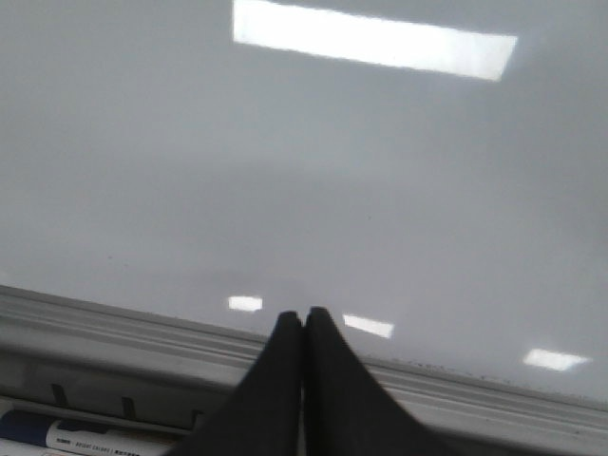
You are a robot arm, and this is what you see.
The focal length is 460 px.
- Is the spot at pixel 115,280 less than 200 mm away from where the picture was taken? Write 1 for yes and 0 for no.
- 1
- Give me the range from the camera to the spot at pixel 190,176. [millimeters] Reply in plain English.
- From the lens, the spot at pixel 190,176 is about 163 mm away.
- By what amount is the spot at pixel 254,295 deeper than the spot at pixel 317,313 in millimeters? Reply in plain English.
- The distance from the camera to the spot at pixel 254,295 minus the distance to the spot at pixel 317,313 comes out to 46 mm.
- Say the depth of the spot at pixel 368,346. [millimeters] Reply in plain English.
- The camera's distance to the spot at pixel 368,346 comes out to 156 mm.
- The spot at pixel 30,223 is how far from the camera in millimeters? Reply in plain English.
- Judging by eye, the spot at pixel 30,223 is 157 mm from the camera.
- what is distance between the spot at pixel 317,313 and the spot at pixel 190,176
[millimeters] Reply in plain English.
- The direct distance between the spot at pixel 317,313 and the spot at pixel 190,176 works out to 78 mm.
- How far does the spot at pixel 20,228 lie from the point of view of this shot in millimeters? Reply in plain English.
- Seen from the camera, the spot at pixel 20,228 lies at a depth of 156 mm.
